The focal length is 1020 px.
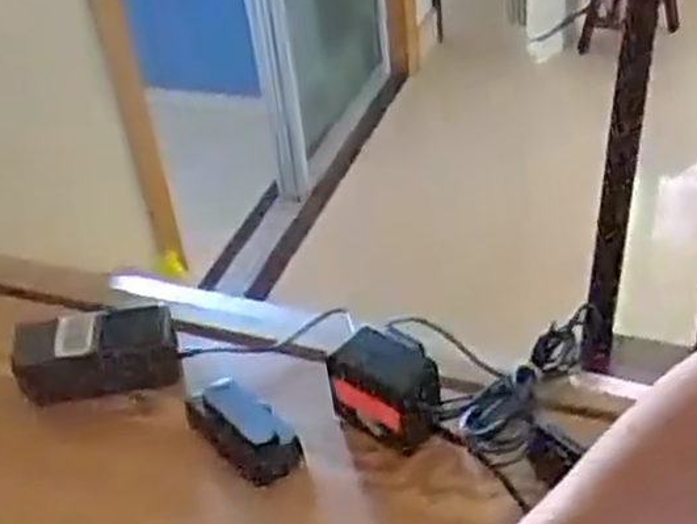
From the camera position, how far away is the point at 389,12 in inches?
108.83

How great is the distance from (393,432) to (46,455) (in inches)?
10.61

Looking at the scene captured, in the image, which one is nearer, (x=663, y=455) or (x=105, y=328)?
(x=663, y=455)

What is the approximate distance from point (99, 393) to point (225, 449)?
4.71 inches

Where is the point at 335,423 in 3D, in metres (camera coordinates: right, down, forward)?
(-0.010, 0.128, 0.804)

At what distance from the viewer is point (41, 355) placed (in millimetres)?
837

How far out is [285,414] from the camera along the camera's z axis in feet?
2.686

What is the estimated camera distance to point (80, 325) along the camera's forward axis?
0.870 meters

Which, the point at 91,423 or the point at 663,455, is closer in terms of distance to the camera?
the point at 663,455

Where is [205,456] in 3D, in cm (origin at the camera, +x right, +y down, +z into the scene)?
(-11.3, 15.3, 80.1)

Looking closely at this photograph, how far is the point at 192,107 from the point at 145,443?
2.087 m

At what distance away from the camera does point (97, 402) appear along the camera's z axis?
83.5 cm

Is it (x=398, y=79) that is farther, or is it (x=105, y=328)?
(x=398, y=79)

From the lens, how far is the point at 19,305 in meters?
0.980

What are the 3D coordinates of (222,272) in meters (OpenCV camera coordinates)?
(-0.292, 0.026, 2.389)

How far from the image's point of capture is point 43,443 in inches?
31.65

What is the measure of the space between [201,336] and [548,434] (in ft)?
1.027

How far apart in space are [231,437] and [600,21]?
226.5cm

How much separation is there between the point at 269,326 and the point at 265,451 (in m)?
0.168

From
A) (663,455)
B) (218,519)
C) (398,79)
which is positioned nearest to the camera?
(663,455)

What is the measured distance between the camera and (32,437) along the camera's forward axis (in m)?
0.809

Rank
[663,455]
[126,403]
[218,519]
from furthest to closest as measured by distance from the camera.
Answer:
[126,403], [218,519], [663,455]

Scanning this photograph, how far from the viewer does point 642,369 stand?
4.484 ft
